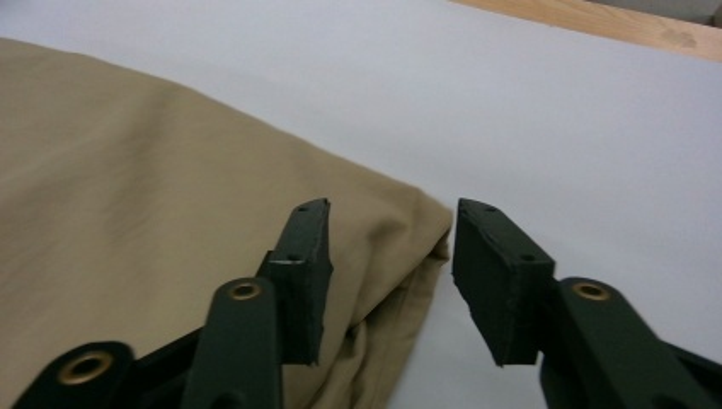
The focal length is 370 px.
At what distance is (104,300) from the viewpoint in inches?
5.33

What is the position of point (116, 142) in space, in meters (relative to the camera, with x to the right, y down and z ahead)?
(-0.125, -0.032, 0.189)

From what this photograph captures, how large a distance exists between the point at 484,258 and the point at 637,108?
19.5 centimetres

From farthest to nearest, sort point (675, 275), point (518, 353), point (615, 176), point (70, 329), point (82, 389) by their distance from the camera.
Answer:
point (615, 176), point (675, 275), point (70, 329), point (518, 353), point (82, 389)

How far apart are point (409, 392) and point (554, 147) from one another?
14.3 cm

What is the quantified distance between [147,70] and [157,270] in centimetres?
15.0

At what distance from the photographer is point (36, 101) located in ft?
0.690

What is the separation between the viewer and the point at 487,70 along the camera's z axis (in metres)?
0.231

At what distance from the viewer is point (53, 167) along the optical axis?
178 mm

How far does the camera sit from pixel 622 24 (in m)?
0.300

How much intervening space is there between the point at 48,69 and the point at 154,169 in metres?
0.121

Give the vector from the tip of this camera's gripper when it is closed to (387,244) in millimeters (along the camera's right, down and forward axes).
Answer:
(2, 10, 37)

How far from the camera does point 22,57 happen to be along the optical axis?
0.767ft

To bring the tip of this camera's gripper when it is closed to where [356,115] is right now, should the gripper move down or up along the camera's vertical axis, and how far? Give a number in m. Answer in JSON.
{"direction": "up", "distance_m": 0.056}

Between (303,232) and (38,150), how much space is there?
18.7cm

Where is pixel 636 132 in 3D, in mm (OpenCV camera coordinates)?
(150, -39, 199)

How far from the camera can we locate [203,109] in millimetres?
205

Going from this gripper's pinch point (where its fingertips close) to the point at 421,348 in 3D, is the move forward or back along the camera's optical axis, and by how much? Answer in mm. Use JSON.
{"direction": "forward", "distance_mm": 23}

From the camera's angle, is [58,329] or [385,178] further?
[385,178]

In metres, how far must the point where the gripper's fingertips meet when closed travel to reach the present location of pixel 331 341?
0.040

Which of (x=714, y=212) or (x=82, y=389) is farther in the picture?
(x=714, y=212)

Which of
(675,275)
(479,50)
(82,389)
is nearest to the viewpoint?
(82,389)

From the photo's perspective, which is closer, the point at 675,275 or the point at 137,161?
the point at 675,275

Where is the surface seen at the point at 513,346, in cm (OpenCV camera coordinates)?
(3.1, 2.9, 7.4)

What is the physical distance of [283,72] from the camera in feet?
0.757

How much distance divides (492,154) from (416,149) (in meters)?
0.039

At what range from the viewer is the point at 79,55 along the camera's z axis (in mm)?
234
